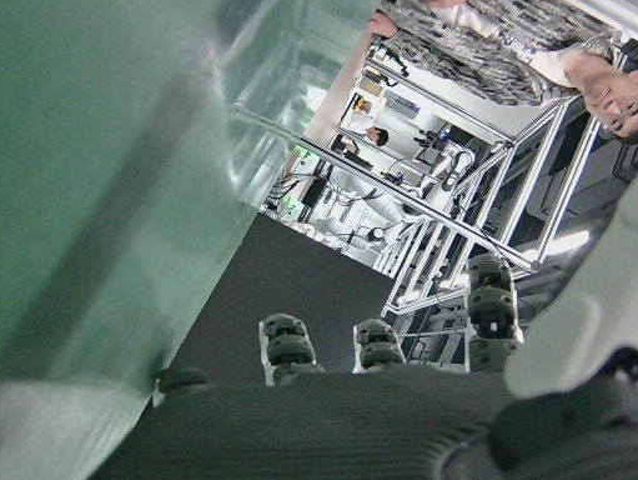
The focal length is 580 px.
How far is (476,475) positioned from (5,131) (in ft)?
0.466

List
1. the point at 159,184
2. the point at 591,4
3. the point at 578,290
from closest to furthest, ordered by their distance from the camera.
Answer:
the point at 578,290 → the point at 159,184 → the point at 591,4

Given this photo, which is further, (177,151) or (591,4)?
(591,4)

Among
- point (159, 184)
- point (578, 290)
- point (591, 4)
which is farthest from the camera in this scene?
point (591, 4)

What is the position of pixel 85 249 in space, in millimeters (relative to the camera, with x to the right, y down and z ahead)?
(-55, 2, 139)

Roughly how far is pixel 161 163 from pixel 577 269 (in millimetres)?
109

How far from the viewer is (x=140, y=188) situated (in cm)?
15.0

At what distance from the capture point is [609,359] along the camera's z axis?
0.123m

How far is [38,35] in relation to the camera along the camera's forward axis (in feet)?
0.435

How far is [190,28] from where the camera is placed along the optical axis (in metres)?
0.138

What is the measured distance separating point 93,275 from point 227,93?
68mm

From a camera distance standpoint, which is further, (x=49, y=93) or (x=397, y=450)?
(x=397, y=450)

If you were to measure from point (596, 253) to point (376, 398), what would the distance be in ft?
0.288

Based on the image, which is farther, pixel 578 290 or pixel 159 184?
pixel 159 184

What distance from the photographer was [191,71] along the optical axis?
0.468ft

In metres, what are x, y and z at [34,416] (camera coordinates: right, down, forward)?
(-0.073, 0.045, 0.153)

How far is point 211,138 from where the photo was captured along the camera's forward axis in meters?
0.185

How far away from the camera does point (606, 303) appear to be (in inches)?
4.75

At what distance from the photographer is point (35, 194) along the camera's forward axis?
13.3cm

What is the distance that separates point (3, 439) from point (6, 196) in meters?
0.059

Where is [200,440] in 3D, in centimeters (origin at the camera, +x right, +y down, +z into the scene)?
(-3.7, 6.2, 18.4)

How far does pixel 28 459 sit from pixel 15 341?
0.139ft

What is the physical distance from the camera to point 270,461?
17.0 cm
